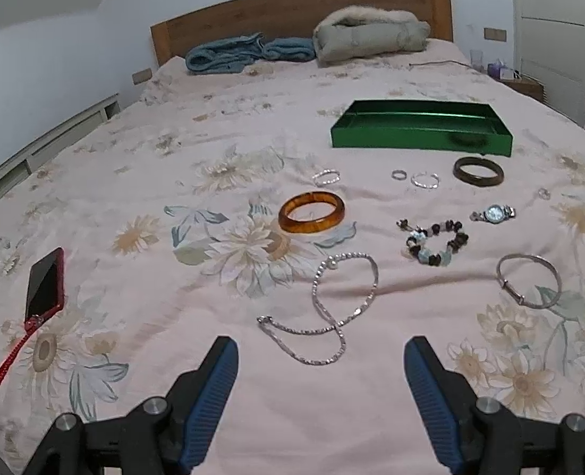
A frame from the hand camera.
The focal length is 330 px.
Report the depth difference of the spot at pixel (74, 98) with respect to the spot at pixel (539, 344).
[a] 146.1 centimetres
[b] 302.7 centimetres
a
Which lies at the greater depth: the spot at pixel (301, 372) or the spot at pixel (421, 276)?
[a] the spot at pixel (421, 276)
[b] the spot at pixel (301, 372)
a
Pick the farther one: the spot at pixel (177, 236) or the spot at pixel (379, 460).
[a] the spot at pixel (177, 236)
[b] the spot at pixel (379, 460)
a
